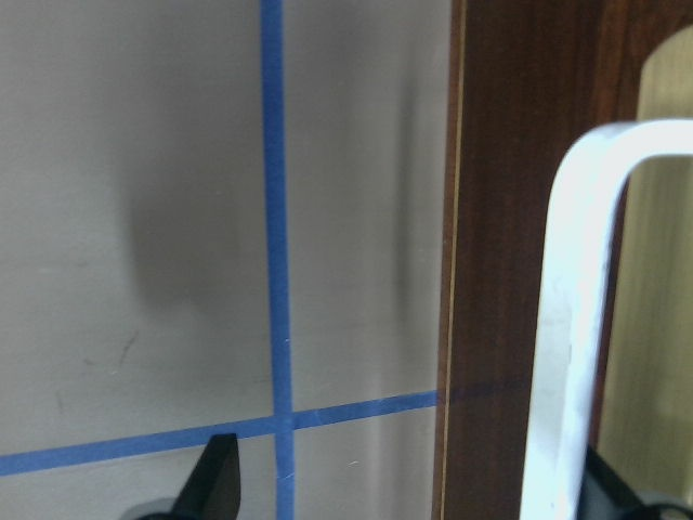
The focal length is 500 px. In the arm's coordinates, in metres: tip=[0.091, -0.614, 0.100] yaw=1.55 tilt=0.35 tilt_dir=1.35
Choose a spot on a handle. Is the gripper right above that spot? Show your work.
Handle: pixel (574, 326)
Going straight down, the gripper lands at: (306, 340)
Offset right in the image ≈ 0.032 m
Offset up in the image ≈ 0.047 m
Image right, in the arm's axes = (cos(yaw), sin(yaw)) = (cos(1.55), sin(1.55)) = (0.021, 1.000)
Image up, in the arm's axes = (-sin(yaw), cos(yaw)) = (-1.000, 0.021)
Move = offset right · image right + offset up · image up = 0.032 · (0.021, 1.000) + 0.047 · (-1.000, 0.021) = (-0.046, 0.033) m
New position = tip + move = (0.091, -0.614) + (-0.046, 0.033) = (0.045, -0.581) m
Distance to move = √((-0.046)² + 0.033²) = 0.057 m
Lined up (within 0.02 m)? 0.057 ≥ 0.02, so no
